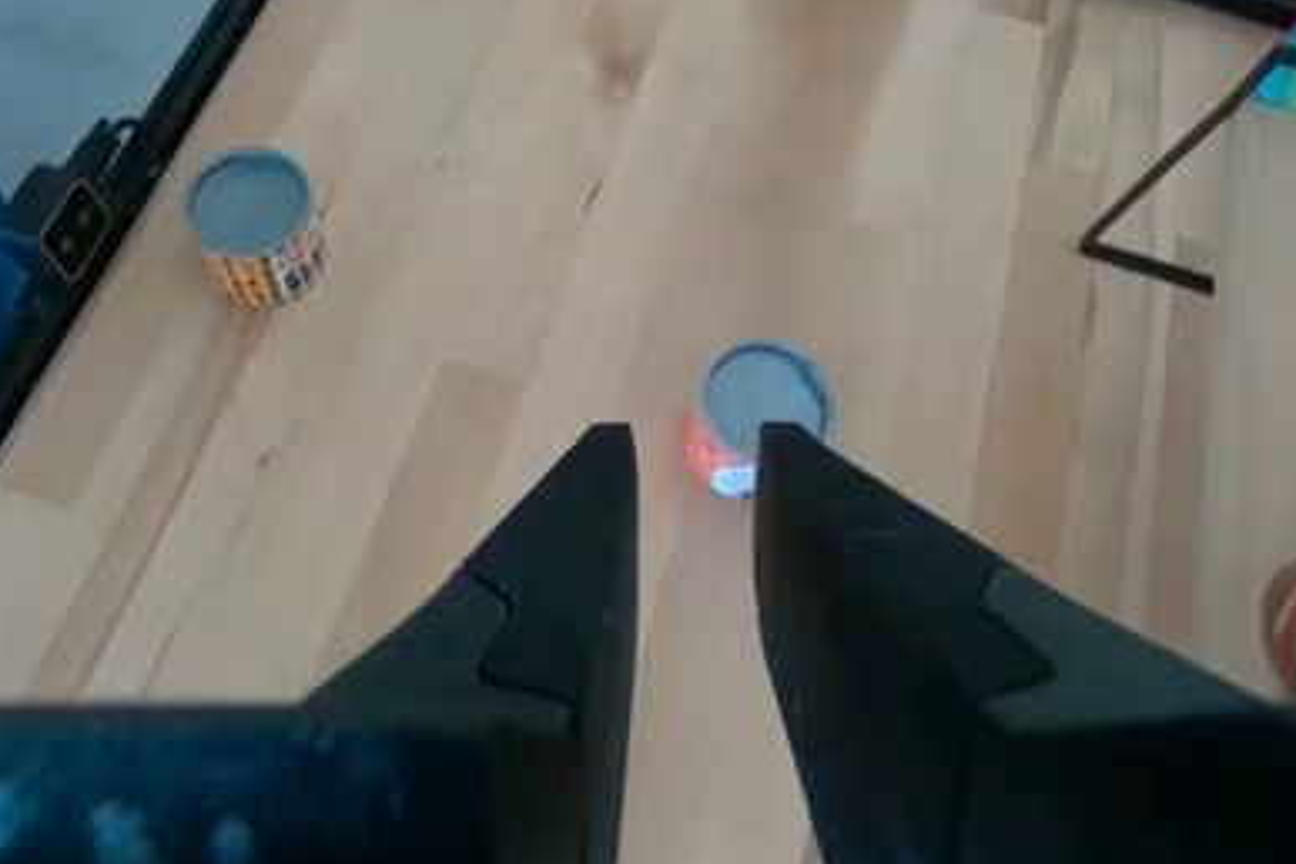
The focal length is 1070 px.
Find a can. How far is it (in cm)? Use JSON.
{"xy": [252, 199], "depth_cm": 54.9}
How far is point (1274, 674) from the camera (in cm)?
37.9
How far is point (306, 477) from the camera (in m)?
0.54
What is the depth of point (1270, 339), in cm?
44.0
